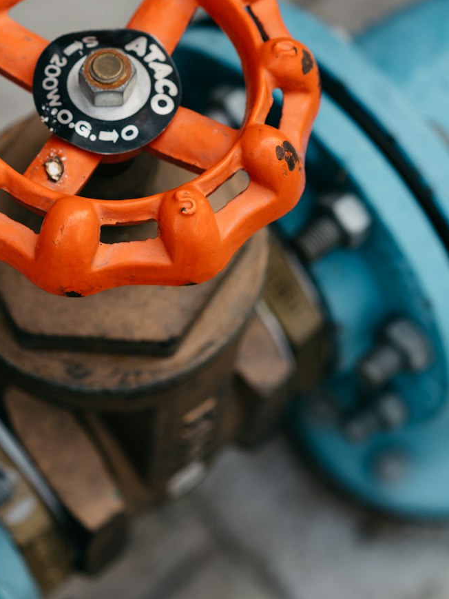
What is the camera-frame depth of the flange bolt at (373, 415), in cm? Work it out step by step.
Edge pixels: (348, 437), (401, 398)
Actual span parallel to the image plane ~ 2.8 cm
Span in the image = sqrt((401 - 348)**2 + (437 - 398)**2) = 66 px
Focal length ~ 1570 px
Depth = focal length * actual span / span in the image = 1570 * 2.8 / 66 = 66.6 cm
